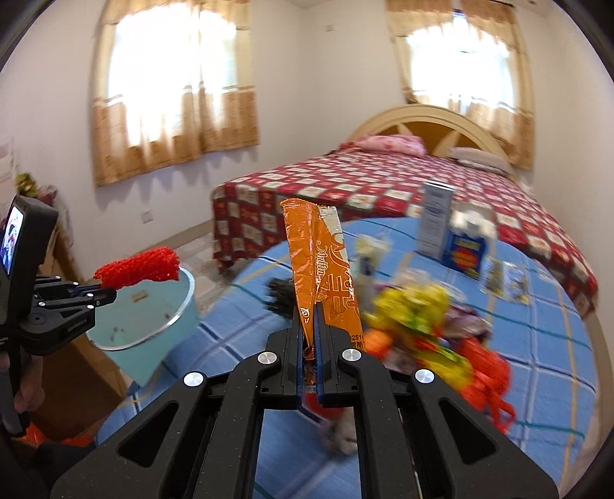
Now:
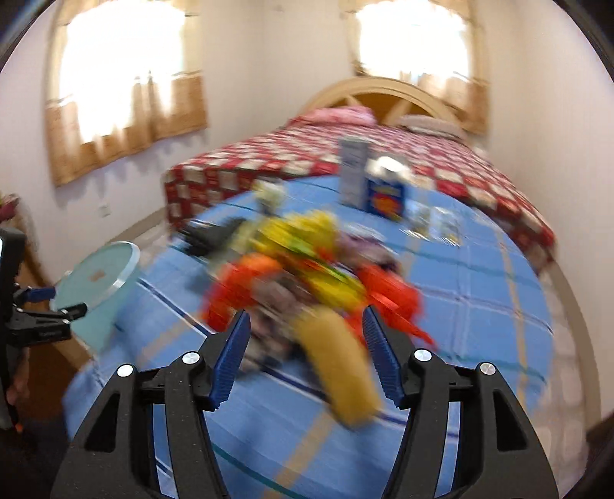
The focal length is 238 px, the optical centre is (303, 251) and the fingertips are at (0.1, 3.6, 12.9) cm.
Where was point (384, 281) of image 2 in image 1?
[485, 358]
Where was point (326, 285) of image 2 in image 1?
[436, 364]
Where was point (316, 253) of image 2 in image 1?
[431, 331]
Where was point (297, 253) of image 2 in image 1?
[414, 331]
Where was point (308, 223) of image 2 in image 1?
[423, 295]
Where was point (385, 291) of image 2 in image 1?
[485, 368]
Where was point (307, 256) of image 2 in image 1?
[423, 334]
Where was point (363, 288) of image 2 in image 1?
[471, 367]
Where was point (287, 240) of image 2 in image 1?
[402, 317]
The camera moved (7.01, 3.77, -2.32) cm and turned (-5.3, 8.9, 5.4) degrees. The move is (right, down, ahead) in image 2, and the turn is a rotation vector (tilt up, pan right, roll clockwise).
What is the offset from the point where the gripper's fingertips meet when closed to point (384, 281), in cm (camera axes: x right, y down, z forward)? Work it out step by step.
Same point in image 1: (485, 358)
Lens distortion: too large to triangulate
Depth by eye ≈ 20.3 cm
Right of the camera ≈ 7.2 cm
Down from the camera ≈ 2.7 cm
Offset = (right, down, depth) - fingertips = (7.2, 2.7, 20.3) - (0.1, 3.6, 12.9) = (7.1, -0.9, 7.4) cm
Is that point where the fingertips would close? no
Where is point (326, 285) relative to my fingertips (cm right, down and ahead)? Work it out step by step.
Same point in image 1: (436, 364)
Lens distortion: too large to triangulate
Depth by eye ≈ 20.0 cm
Right of the camera = (x - centre x) · depth / focal length = (326 - 303) · 20.0 / 238 = 1.9 cm
Down from the camera = (y - centre y) · depth / focal length = (285 - 251) · 20.0 / 238 = 2.9 cm
Offset = (right, down, depth) - fingertips = (1.9, 2.9, 20.0) - (0.1, 3.6, 12.9) = (1.8, -0.7, 7.1) cm
Is that point where the fingertips would close? no
